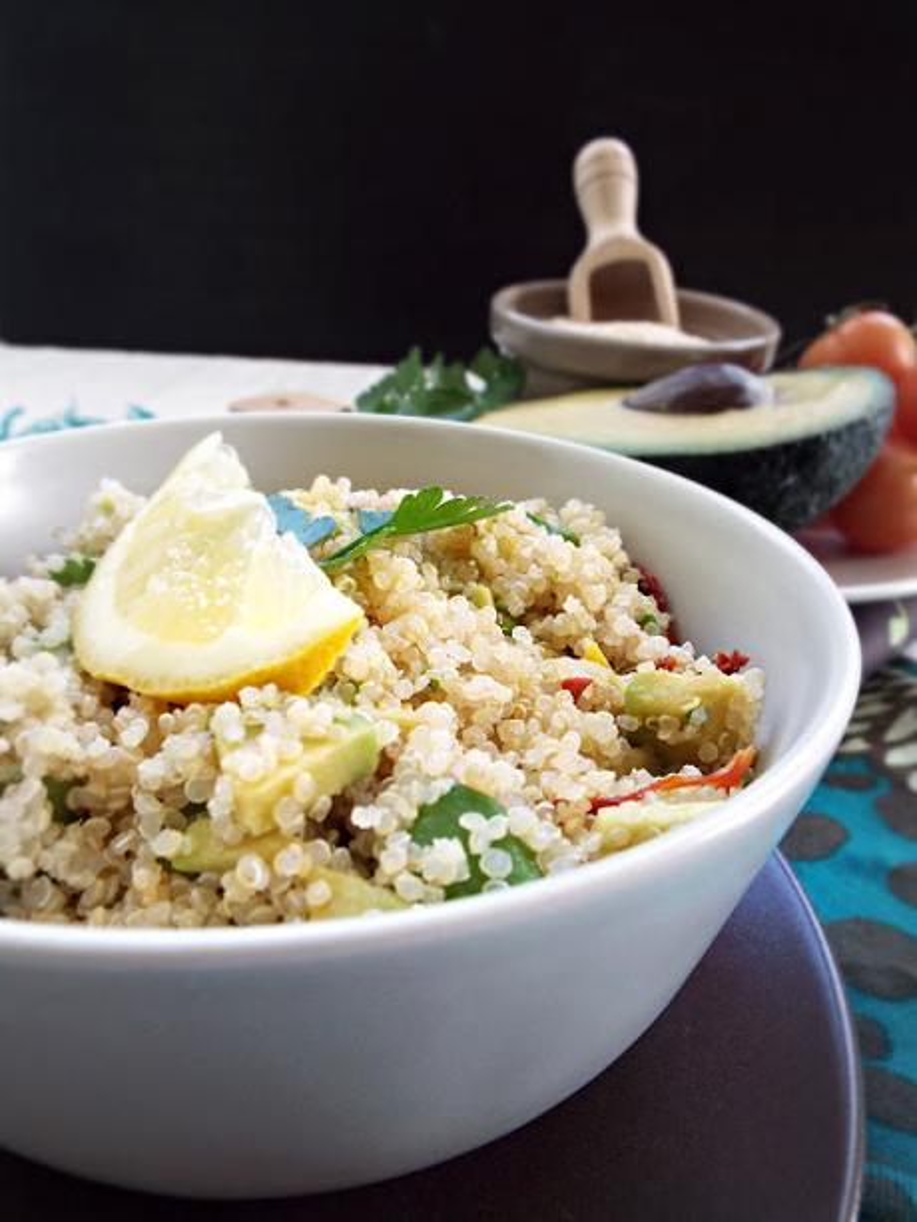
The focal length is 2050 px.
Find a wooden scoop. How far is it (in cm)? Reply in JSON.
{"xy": [616, 246], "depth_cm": 72.0}
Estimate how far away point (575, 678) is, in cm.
35.5
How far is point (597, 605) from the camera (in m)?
0.374
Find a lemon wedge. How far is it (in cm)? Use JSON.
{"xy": [210, 593], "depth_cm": 34.1}
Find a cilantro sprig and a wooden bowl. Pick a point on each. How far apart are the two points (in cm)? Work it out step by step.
Cilantro sprig: pixel (419, 521), depth ≈ 37.3 cm
Wooden bowl: pixel (616, 355), depth ≈ 63.8 cm
Gap in the image plane ≈ 8.5 cm
Depth gap = 63.8 - 37.3 = 26.5 cm
Distance = sqrt(gap in the image plane^2 + depth gap^2) = sqrt(8.5^2 + 26.5^2) = 27.8 cm
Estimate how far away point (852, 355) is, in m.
0.658
